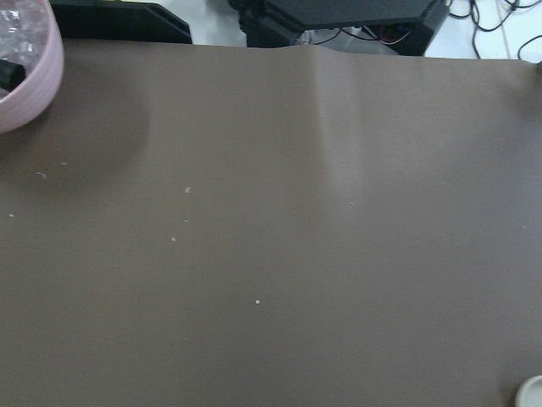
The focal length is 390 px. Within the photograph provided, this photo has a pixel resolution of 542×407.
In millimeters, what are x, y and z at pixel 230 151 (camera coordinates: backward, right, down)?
(-470, -49, -65)

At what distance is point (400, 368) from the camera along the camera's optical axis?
0.41 metres

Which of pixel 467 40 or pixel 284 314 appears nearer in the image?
pixel 284 314

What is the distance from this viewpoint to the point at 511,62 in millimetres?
534

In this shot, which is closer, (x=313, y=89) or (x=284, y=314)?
(x=284, y=314)

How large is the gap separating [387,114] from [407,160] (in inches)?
2.57

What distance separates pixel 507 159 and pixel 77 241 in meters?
0.52

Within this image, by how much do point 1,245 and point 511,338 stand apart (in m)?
0.56

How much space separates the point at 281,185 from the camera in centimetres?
46.1

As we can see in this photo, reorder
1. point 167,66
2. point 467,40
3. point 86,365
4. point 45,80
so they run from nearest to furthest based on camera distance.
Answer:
point 86,365 < point 45,80 < point 167,66 < point 467,40

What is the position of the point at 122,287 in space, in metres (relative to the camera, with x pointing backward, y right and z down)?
(-0.417, -0.158, 0.087)

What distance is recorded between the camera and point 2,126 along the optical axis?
1.382 ft

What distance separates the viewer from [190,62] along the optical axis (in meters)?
0.50

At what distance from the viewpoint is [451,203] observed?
466 mm

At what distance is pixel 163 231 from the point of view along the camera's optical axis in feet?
1.43

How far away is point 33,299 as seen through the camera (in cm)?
40.8

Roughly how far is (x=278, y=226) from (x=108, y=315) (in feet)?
0.66

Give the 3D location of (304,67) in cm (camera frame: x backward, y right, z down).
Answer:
(-51.1, 4.3, -17.9)

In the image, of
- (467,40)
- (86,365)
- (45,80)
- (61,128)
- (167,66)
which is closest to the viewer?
(86,365)

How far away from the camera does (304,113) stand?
491mm

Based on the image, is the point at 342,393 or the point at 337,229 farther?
the point at 337,229

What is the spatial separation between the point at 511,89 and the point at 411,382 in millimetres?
395

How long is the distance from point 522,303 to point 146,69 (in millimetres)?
522
